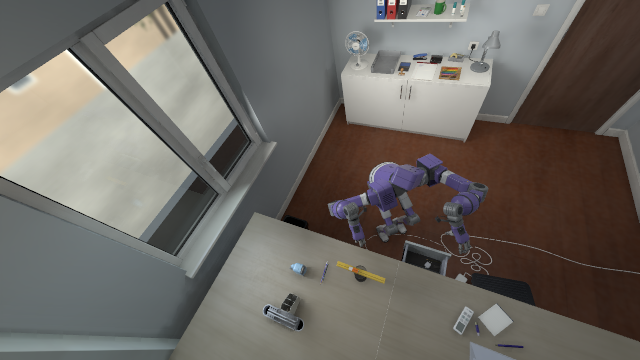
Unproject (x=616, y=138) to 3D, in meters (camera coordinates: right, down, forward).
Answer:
(3.188, -0.446, 2.632)

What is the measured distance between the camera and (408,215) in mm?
2094

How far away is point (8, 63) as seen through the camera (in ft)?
2.694

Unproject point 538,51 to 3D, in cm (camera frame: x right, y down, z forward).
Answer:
(206.2, -121.3, 231.0)

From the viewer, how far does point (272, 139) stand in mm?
2332

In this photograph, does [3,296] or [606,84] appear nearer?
[3,296]

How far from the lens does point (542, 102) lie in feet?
8.736

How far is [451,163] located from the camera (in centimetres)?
283.0

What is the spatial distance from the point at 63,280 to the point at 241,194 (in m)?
1.110

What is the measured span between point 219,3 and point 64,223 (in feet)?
4.660

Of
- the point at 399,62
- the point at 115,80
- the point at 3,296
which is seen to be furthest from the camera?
the point at 399,62

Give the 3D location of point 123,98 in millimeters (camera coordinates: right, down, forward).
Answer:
(-986, -409, 1228)

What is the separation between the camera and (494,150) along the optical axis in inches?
111.10

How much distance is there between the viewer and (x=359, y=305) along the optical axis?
1.529 m

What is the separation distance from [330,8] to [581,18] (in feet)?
7.326

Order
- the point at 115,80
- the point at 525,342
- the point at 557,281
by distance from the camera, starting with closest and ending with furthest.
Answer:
the point at 115,80
the point at 525,342
the point at 557,281

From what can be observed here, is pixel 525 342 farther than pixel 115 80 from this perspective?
Yes

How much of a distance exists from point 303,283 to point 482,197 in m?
1.220

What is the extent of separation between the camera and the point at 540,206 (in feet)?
7.825

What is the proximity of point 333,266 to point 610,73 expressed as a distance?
120.32 inches

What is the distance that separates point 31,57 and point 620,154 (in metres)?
4.446

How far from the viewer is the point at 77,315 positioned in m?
1.177

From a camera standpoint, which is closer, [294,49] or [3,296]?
[3,296]
